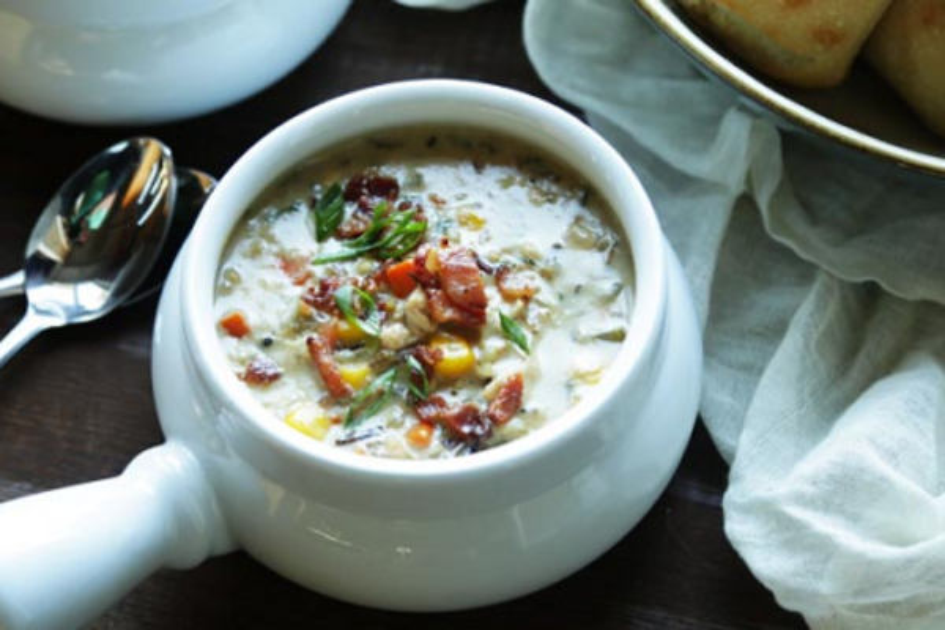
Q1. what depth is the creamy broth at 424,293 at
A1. 51.6 cm

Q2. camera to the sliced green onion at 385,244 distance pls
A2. 53.2 cm

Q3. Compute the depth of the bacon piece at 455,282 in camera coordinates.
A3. 51.4 cm

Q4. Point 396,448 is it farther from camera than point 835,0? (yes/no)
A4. no

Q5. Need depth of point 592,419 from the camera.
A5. 48.5 cm

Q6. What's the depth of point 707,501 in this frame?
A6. 54.8 cm

